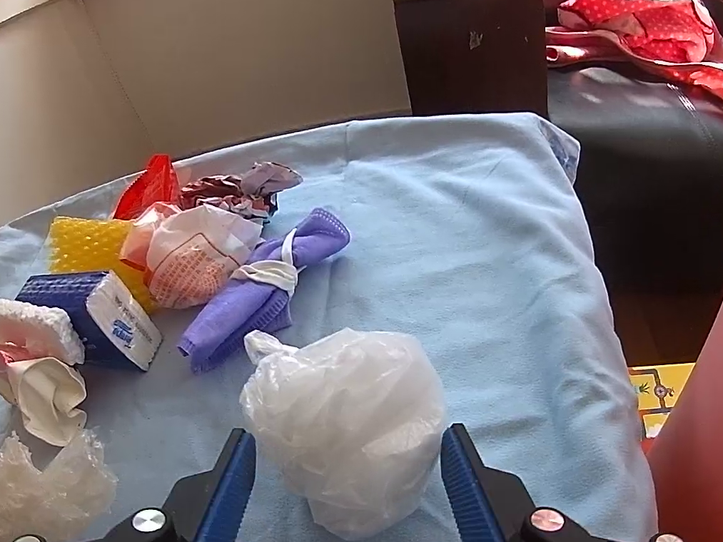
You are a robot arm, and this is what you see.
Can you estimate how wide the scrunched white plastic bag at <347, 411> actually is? 5.1 centimetres
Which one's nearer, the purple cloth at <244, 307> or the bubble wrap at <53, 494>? the bubble wrap
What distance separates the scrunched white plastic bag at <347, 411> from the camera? 10.7 centimetres
